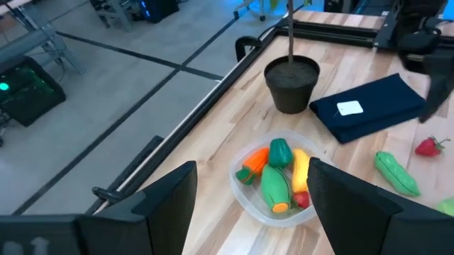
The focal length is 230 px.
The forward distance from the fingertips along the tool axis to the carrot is 30 cm.
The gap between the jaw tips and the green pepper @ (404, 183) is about 40 cm.
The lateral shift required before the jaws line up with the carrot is 4 cm to the right.
